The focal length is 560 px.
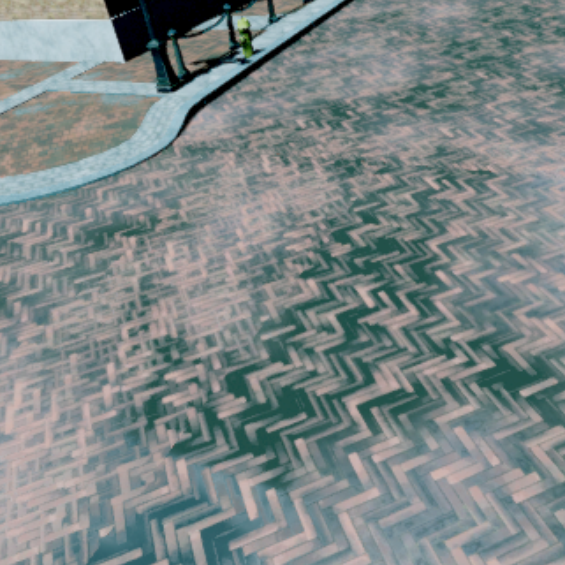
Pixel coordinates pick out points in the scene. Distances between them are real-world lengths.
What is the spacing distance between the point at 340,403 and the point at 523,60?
8899mm

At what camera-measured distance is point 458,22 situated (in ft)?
43.7

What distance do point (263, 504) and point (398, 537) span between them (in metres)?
1.03

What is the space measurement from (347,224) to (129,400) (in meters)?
3.37

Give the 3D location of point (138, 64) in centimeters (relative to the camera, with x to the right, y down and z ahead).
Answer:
(-318, -485, 1375)

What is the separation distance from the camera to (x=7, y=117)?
1200 cm

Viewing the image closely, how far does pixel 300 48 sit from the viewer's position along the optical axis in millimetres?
13400

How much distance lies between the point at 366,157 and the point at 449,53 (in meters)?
4.74

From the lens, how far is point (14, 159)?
10.4m

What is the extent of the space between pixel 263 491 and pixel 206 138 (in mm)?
7105

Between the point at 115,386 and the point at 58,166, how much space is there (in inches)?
224

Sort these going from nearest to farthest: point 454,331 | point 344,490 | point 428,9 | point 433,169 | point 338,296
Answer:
point 344,490, point 454,331, point 338,296, point 433,169, point 428,9

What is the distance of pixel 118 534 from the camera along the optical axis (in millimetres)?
4091

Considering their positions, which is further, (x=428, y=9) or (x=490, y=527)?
(x=428, y=9)

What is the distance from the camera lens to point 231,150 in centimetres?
938

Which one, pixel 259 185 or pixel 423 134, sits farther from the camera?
pixel 423 134

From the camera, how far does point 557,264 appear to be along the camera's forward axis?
5710 mm

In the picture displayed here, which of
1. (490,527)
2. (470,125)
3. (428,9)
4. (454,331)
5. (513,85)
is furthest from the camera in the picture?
(428,9)

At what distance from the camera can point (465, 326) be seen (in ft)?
17.1

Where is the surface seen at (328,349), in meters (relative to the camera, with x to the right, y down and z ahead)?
(0.45, 0.65, 5.28)

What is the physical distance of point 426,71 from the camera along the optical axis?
10997mm

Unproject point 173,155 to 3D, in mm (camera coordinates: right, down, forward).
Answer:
(-1701, -1986, 9560)

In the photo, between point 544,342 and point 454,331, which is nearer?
point 544,342
